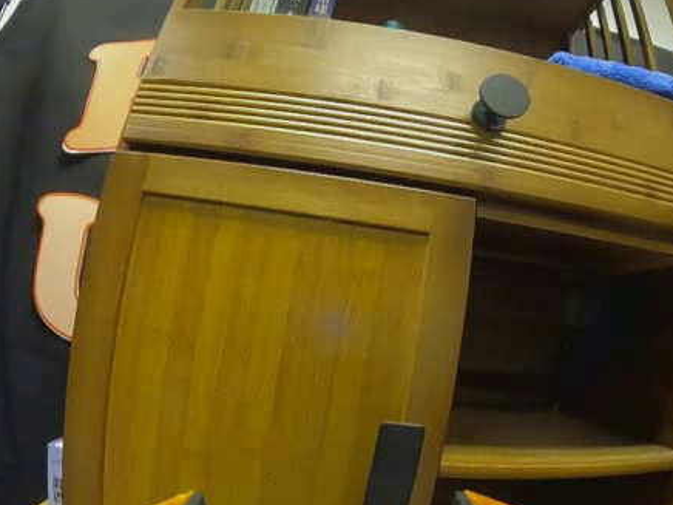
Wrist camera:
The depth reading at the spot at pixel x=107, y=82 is 878 mm.
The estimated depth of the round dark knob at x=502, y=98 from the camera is 327 mm.
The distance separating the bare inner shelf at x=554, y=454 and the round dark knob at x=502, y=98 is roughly 343 mm.
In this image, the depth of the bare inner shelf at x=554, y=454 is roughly 377 mm.
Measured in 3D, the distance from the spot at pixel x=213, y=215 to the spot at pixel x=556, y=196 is 256 mm.
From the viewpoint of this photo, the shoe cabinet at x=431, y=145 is 354 mm away.
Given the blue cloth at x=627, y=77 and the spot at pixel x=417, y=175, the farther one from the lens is the blue cloth at x=627, y=77.
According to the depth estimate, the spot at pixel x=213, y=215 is 336 mm from the camera.
